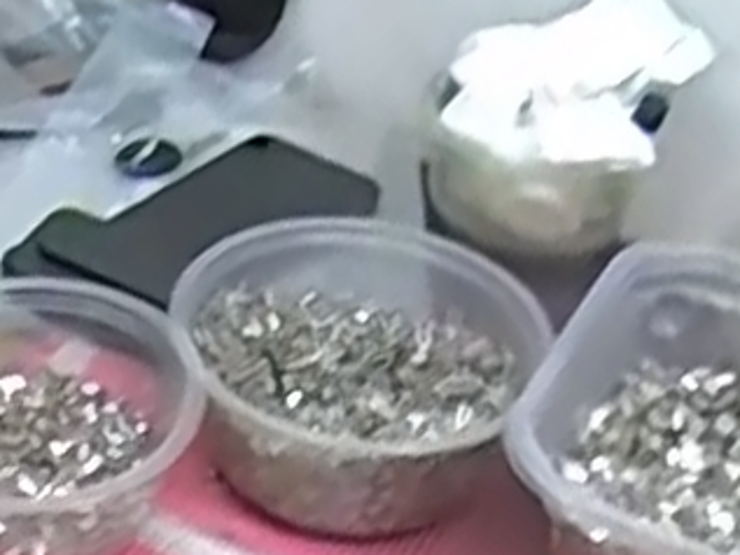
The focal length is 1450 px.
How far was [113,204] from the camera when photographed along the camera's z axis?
679 millimetres

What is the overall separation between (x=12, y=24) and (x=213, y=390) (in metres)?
0.363

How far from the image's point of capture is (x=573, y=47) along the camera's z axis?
2.256 feet

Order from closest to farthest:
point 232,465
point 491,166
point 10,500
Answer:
point 10,500
point 232,465
point 491,166

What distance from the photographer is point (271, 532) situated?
0.526 m

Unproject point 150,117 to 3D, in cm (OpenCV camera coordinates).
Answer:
(-11.4, -8.3, 74.8)

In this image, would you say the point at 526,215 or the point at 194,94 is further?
the point at 194,94

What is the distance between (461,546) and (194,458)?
0.336 feet

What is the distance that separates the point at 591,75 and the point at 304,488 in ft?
0.892

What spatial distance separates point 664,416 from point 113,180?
29.2 cm

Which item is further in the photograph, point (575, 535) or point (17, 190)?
point (17, 190)

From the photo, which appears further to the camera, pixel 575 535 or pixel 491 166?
pixel 491 166

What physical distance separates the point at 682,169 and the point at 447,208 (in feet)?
0.350

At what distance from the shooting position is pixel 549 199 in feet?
2.110

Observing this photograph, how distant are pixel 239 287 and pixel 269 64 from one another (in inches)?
10.14

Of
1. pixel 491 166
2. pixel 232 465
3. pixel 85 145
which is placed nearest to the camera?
pixel 232 465

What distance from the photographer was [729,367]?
0.576 metres

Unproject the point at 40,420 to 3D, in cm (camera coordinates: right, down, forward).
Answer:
(-11.6, 5.1, 50.4)

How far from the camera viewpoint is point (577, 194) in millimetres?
646

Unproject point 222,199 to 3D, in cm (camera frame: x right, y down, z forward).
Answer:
(-7.1, -3.8, 69.6)

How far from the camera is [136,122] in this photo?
0.735 m

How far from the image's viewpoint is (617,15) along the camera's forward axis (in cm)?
69.6

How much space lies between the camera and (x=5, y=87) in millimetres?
704
